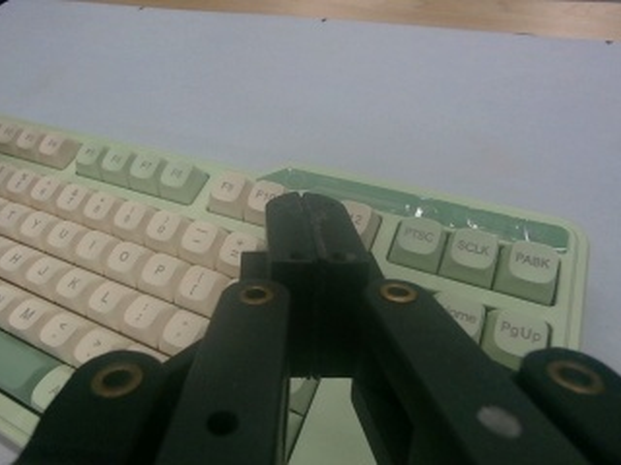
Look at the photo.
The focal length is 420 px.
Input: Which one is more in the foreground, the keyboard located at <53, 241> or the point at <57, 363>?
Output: the point at <57, 363>
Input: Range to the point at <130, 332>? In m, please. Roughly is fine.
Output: 0.16 meters
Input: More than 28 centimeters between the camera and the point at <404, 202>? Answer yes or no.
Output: no
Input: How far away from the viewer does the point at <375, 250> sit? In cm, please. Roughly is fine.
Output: 17 centimeters
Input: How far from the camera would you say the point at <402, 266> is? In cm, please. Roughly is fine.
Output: 16 centimeters
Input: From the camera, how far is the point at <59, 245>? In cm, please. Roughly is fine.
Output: 18 centimeters
